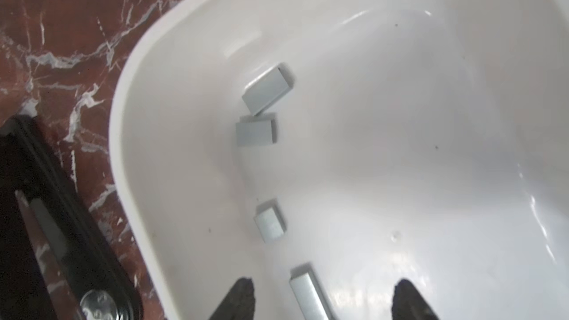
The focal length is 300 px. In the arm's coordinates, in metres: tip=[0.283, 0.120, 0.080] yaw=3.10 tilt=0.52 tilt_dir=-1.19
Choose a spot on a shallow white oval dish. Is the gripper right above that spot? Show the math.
Shallow white oval dish: at (467, 165)
Where the gripper would land: (345, 223)
Gap right in the picture ≈ 0.061 m
Gap up in the picture ≈ 0.032 m
Picture right, in the arm's axes = (cos(yaw), sin(yaw)) = (cos(3.10), sin(3.10)) = (-0.999, 0.042)
Picture up, in the arm's axes = (-sin(yaw), cos(yaw)) = (-0.042, -0.999)
Move = gap right * picture right + gap up * picture up = 0.061 * (-0.999, 0.042) + 0.032 * (-0.042, -0.999) = (-0.062, -0.029) m
Target = tip + move = (0.283, 0.120) + (-0.062, -0.029) = (0.221, 0.091) m
Length of the move = sqrt((-0.062)^2 + (-0.029)^2) = 0.068 m
Lined up (within 0.02 m)? 0.068 >= 0.02, so no
